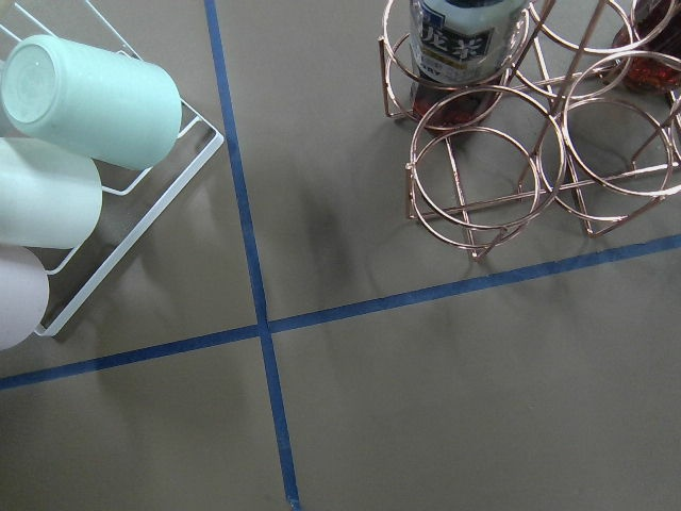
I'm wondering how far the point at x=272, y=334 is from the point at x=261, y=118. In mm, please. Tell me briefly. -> Straight line: 186 mm.
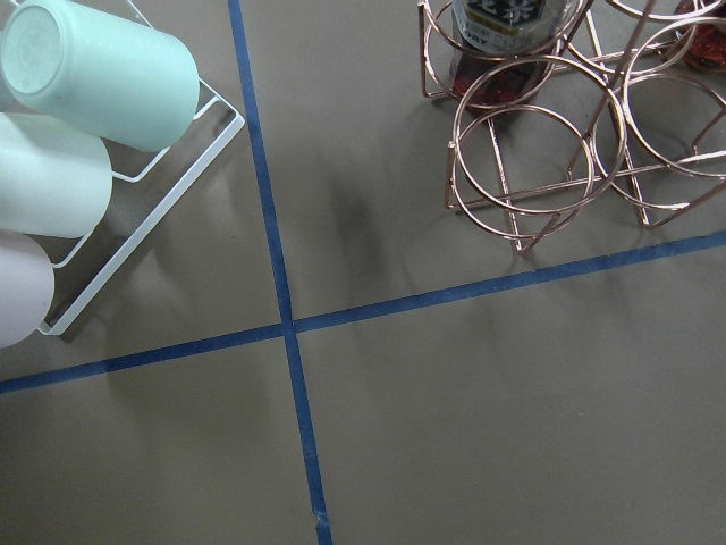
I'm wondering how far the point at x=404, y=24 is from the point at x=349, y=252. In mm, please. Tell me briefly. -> Straight line: 186 mm.
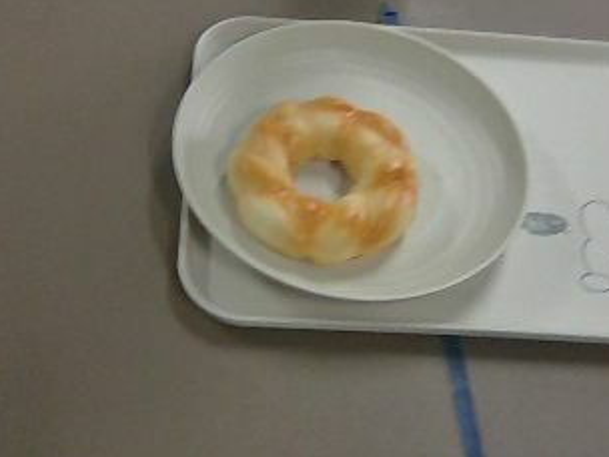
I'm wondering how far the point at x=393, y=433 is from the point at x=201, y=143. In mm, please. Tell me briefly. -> Straight line: 189 mm.
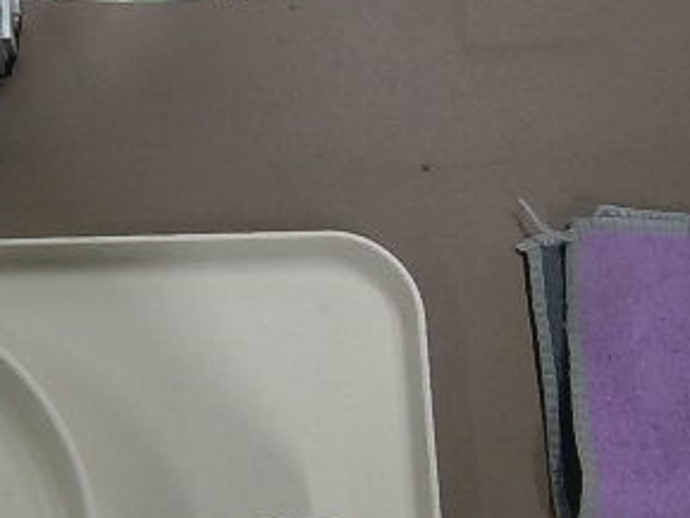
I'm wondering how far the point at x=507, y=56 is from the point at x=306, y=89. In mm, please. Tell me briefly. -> Straight line: 82 mm.
